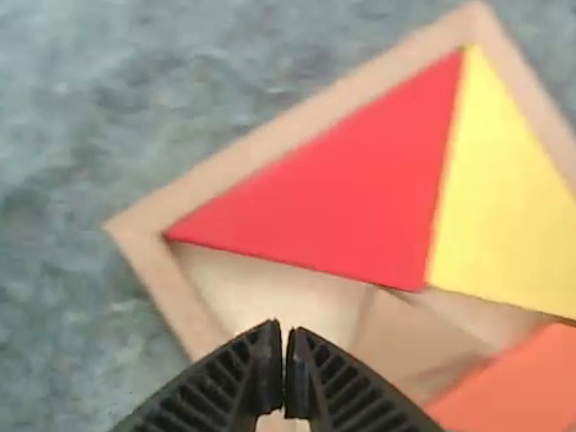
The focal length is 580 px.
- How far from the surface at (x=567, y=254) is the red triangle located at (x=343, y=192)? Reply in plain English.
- As the crow flies, the red triangle located at (x=343, y=192) to the surface at (x=567, y=254) is 6.5 centimetres.
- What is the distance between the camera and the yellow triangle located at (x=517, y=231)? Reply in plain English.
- From the viewpoint of this photo, the yellow triangle located at (x=517, y=231) is 15.8 centimetres away.
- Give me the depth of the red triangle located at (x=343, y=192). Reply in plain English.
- From where the picture was taken, the red triangle located at (x=343, y=192) is about 15.6 centimetres away.
